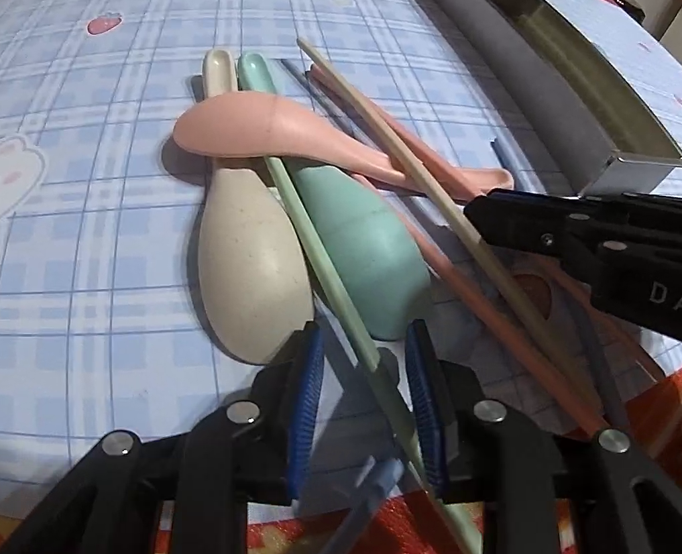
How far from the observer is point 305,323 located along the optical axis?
13.1cm

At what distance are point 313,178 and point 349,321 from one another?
0.190ft

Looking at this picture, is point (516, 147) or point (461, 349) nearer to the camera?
point (461, 349)

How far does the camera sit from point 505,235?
0.477ft

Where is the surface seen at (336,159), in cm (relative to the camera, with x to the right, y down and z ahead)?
(-0.2, -4.6, 15.7)

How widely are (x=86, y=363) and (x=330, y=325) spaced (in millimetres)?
84

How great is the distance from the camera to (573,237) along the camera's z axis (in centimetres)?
11.6

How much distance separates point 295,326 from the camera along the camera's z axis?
12.9 centimetres

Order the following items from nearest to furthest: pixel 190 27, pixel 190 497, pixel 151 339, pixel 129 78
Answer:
1. pixel 190 497
2. pixel 151 339
3. pixel 129 78
4. pixel 190 27

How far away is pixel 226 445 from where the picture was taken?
0.228ft

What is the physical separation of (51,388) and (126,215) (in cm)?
7.1

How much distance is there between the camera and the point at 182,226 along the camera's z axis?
0.145 meters

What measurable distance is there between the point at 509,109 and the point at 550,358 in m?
0.165

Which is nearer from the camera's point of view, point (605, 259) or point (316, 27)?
point (605, 259)

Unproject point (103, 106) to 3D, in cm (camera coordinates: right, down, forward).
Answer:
(-11.7, -7.9, 16.5)

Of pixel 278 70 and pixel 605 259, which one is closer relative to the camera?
pixel 605 259

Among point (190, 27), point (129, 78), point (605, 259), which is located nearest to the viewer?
point (605, 259)

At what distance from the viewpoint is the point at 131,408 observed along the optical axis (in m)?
0.112

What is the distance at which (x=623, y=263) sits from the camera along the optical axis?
0.090m

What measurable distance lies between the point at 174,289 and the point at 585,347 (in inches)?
6.47

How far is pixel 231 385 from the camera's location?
12.3 cm

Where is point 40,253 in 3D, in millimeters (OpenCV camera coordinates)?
(-114, -6, 126)

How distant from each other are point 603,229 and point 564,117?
123mm
